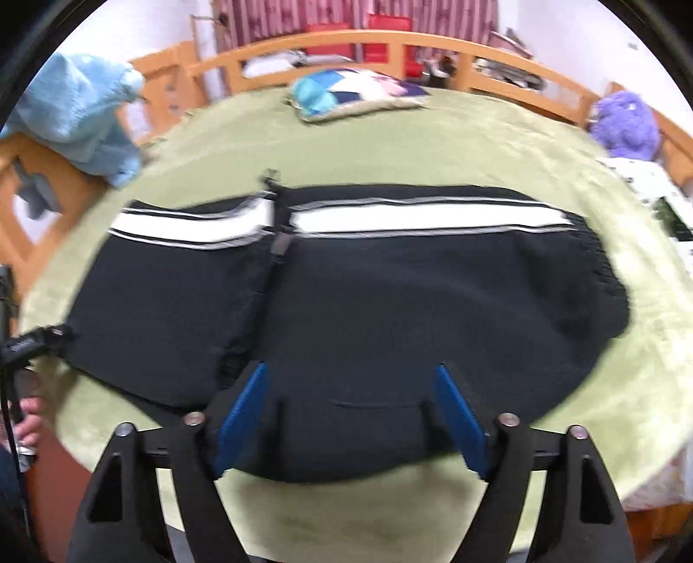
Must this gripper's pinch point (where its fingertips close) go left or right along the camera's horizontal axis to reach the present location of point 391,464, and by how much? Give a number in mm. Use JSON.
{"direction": "right", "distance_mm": 23}

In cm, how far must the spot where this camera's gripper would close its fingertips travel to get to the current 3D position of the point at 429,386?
5.9

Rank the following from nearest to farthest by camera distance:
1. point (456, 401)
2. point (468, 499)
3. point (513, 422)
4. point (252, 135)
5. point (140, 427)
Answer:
point (513, 422), point (456, 401), point (468, 499), point (140, 427), point (252, 135)

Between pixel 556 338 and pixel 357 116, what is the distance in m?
0.619

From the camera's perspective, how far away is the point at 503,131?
20.95 inches

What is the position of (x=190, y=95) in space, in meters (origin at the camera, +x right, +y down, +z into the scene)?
(-0.700, -0.868, 0.760)

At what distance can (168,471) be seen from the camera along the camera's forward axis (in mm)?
136

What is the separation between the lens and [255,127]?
0.550 meters

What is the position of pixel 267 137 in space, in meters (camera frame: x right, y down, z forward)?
(-0.184, -0.344, 0.490)

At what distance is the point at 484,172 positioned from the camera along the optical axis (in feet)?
1.229

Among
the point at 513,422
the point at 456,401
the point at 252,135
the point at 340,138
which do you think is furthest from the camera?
the point at 252,135

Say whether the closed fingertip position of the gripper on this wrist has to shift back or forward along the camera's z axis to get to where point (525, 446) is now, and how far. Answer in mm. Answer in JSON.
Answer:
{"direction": "back", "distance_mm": 73}

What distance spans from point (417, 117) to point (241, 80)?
79.4 cm

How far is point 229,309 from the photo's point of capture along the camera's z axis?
185 millimetres

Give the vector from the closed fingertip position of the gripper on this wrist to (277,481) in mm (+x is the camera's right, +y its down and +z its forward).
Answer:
(-49, 85, 11)

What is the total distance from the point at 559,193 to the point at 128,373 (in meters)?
0.640

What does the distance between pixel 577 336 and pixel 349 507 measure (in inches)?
8.66

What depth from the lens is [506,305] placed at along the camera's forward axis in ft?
0.620

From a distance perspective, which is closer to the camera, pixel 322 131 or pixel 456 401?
pixel 456 401

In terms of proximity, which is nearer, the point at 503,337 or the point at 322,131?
the point at 503,337

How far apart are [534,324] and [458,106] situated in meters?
0.798

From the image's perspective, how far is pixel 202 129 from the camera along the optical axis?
0.638 m

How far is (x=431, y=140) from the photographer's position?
1.475 feet

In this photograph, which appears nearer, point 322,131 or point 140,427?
point 140,427

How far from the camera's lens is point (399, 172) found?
36.2 centimetres

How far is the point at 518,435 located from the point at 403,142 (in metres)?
0.503

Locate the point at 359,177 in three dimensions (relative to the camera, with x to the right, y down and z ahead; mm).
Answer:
(11, -166, 352)
